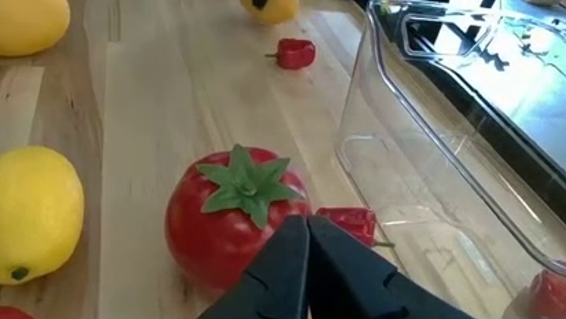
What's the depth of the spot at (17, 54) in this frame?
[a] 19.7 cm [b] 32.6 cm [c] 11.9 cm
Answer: [b] 32.6 cm
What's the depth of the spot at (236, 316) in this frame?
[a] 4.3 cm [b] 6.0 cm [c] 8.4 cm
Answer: [b] 6.0 cm
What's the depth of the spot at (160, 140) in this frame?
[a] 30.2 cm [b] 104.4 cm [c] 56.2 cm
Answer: [a] 30.2 cm
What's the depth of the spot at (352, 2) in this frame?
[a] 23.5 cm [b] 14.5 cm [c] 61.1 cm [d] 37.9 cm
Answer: [c] 61.1 cm
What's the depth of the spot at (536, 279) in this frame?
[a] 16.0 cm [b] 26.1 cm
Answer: [b] 26.1 cm
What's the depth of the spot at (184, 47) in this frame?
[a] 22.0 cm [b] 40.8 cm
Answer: [b] 40.8 cm
